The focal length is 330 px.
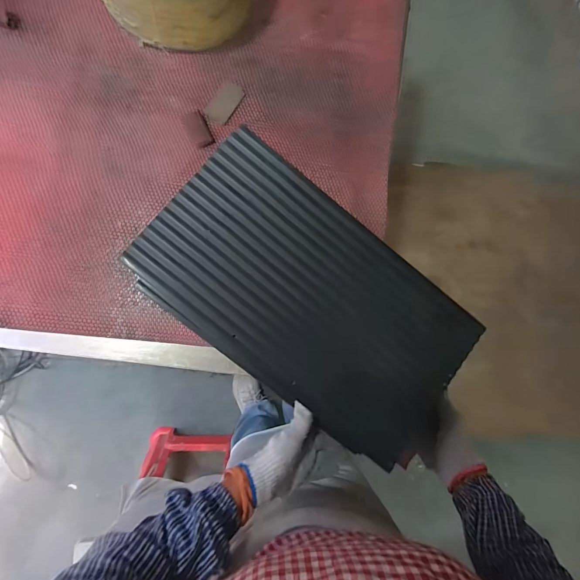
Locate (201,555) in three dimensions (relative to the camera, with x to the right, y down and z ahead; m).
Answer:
(-0.090, 0.269, 0.334)

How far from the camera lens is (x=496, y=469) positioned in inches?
54.19

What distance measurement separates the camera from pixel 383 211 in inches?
22.34

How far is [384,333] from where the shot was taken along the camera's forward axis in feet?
1.477

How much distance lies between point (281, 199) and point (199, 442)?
0.986 m

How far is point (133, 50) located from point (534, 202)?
4.613 feet

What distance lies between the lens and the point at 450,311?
46.4 cm

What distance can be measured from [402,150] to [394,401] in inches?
46.43

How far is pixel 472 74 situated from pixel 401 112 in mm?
876

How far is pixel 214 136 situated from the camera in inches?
21.81

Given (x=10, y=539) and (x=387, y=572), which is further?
(x=10, y=539)

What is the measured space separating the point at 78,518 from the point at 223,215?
4.309 feet

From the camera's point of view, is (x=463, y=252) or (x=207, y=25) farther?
(x=463, y=252)

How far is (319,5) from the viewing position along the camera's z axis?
599 mm

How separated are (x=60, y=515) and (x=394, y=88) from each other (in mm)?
1597

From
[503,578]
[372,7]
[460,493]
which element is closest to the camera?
[503,578]

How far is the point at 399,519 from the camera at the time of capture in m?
1.200

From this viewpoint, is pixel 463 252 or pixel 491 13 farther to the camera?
pixel 491 13

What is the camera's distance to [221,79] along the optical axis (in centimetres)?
56.2

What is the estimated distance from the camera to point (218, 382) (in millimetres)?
1255

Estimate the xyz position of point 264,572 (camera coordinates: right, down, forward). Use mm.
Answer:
(-18, 203, 237)

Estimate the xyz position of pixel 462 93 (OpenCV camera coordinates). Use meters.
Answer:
(0.965, -1.100, 1.846)

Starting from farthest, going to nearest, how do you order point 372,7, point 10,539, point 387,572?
1. point 10,539
2. point 372,7
3. point 387,572
